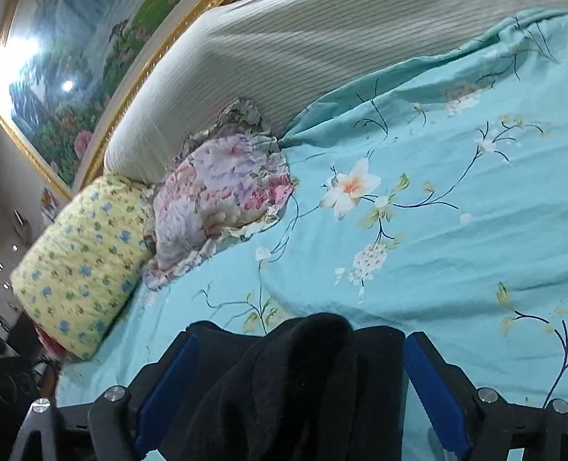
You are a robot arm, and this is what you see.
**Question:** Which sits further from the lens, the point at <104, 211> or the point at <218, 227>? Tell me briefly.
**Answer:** Farther: the point at <104, 211>

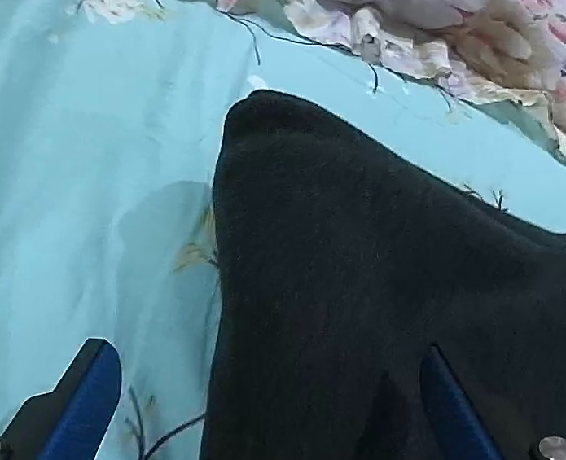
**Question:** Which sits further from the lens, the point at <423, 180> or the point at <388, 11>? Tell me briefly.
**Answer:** Farther: the point at <388, 11>

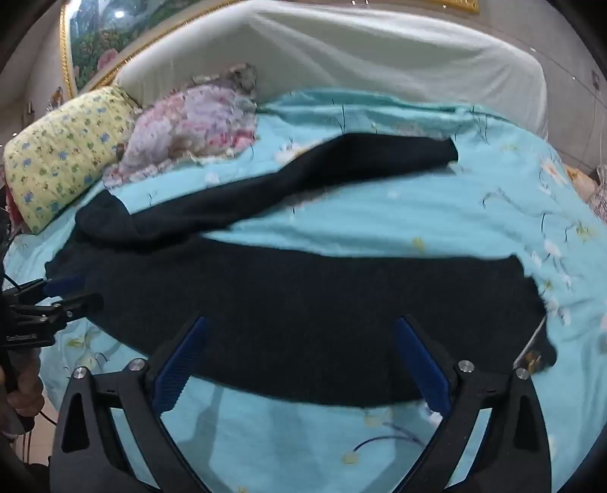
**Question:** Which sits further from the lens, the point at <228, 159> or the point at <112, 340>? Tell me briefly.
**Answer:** Farther: the point at <228, 159>

